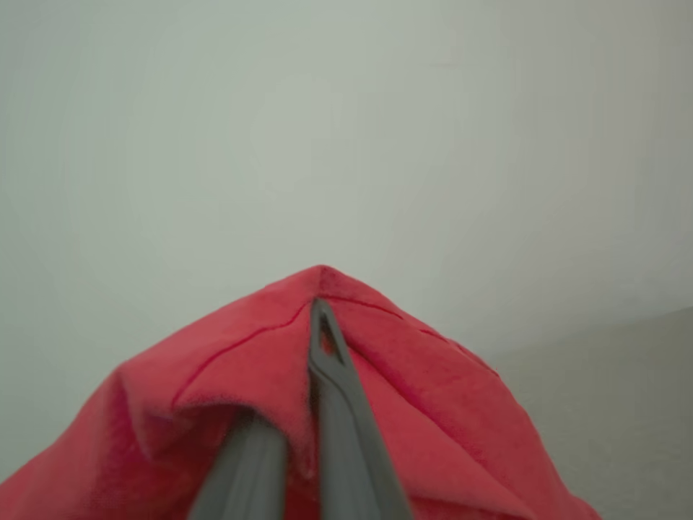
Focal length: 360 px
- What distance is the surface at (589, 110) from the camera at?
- Approx. 777 millimeters.
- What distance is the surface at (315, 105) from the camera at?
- Approx. 652 millimeters.
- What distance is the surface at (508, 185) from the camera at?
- Approx. 760 millimeters.
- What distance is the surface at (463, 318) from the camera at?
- Approx. 786 millimeters.
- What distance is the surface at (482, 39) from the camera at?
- Approx. 706 millimeters.
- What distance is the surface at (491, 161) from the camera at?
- Approx. 744 millimeters.
